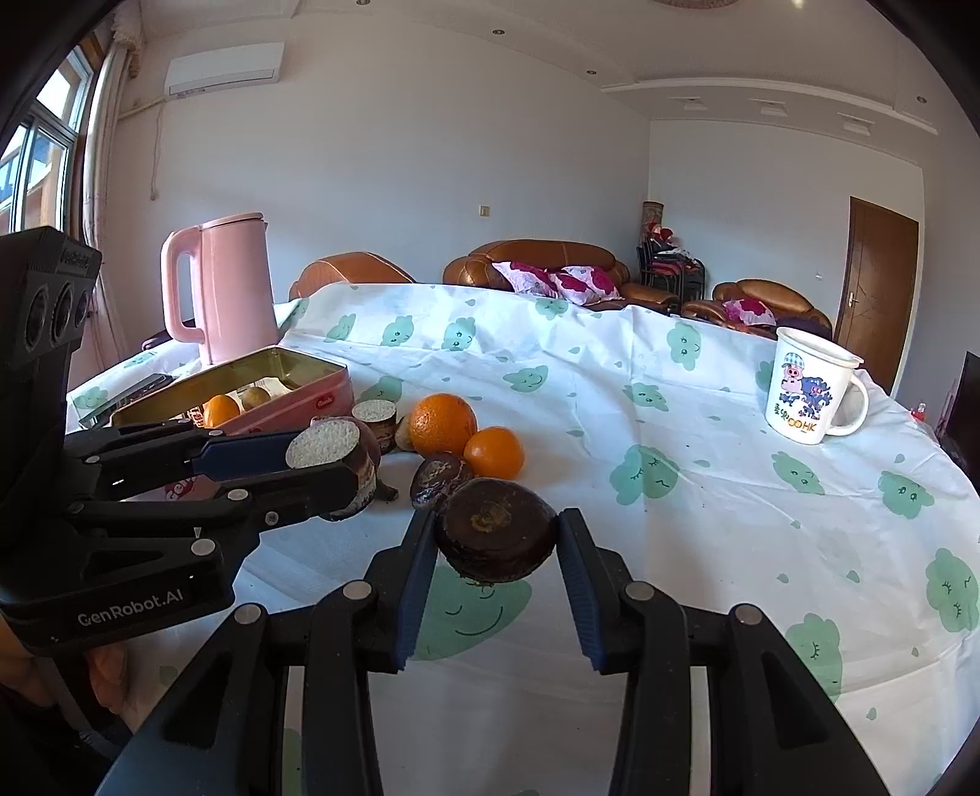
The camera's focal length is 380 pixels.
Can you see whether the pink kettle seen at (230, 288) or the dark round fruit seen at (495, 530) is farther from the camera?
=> It's the pink kettle.
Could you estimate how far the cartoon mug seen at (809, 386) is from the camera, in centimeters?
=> I'd say 25.6 cm.
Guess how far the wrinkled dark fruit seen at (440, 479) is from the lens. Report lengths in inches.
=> Roughly 7.6 in.
